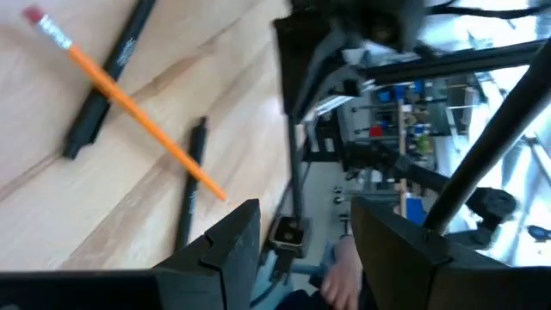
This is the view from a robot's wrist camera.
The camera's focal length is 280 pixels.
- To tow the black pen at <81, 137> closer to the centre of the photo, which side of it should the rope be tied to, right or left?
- Right
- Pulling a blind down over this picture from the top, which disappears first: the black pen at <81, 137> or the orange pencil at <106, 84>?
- The orange pencil
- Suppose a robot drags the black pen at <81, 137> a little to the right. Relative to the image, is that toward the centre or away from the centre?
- Toward the centre
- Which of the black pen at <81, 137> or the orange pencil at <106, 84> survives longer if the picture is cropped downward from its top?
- The black pen
